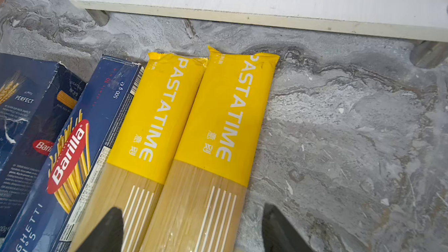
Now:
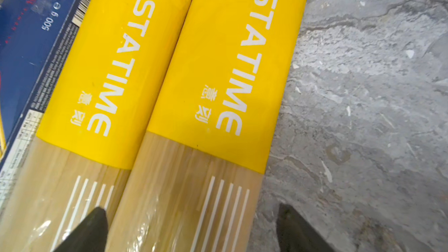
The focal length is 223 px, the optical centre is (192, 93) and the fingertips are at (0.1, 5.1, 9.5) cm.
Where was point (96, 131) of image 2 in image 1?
[144, 159]
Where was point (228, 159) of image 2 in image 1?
[223, 176]
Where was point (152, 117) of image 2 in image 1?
[177, 150]
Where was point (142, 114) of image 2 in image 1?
[171, 148]
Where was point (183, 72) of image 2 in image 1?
[196, 123]
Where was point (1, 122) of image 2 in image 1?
[89, 153]
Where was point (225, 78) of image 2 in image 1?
[221, 127]
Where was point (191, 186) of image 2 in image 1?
[201, 192]
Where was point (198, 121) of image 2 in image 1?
[205, 153]
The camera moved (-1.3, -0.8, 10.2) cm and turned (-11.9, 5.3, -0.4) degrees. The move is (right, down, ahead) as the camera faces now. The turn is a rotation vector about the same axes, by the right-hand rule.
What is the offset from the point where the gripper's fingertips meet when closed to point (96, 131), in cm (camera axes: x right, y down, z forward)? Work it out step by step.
Match in image 1: (144, 159)
Lens distortion: small
Corrected for the turn = (144, 159) rotated by (11.9, -5.3, 0.4) degrees = (124, 111)
Shift in x = 124 − 96 = 28 px
Pixels from centre = 124 − 192 = -68 px
Depth = (focal length × move right − pixels from centre × move ahead) / shift = (223 × (-1.3) − (-68) × 10.2) / 28 = (-289.9 − (-693.6)) / 28 = 403.7 / 28 = 14.4 cm
Right of the camera ≈ -6.2 cm
Down from the camera ≈ 2.3 cm
Offset = (right, down, depth) − fingertips = (-6.2, 2.3, 14.4) − (0.1, 5.1, 9.5) = (-6.3, -2.8, 4.9) cm
Between the fingers? no
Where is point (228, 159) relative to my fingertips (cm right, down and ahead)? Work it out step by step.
Match in image 1: (223, 176)
Lens distortion: small, but non-square pixels can throw off triangulation
Depth by eye ≈ 13.7 cm
Right of the camera ≈ 2.2 cm
Down from the camera ≈ 3.8 cm
Offset = (right, down, depth) − fingertips = (2.2, 3.8, 13.7) − (0.1, 5.1, 9.5) = (2.1, -1.3, 4.2) cm
Between the fingers? no
